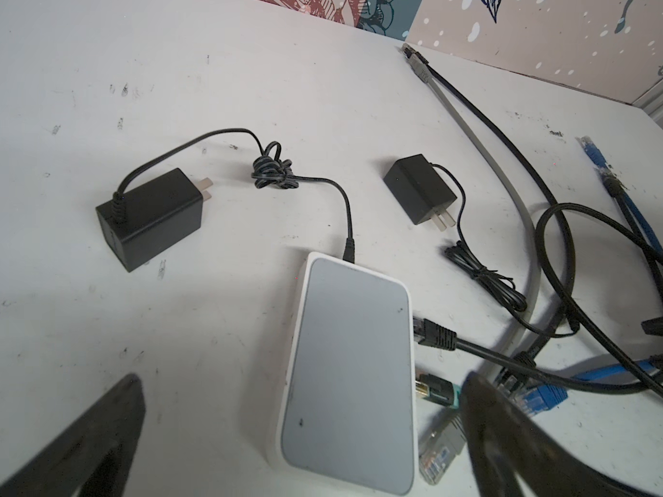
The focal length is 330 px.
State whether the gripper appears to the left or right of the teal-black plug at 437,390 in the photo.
Left

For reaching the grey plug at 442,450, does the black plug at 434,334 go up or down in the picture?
Down

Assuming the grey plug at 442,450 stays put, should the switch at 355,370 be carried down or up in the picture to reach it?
Down

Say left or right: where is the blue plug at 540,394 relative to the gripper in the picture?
Right

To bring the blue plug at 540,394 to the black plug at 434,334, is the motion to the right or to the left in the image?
Left

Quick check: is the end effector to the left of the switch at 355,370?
Yes

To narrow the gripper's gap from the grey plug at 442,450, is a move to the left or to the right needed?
Right

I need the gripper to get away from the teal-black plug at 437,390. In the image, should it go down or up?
Up

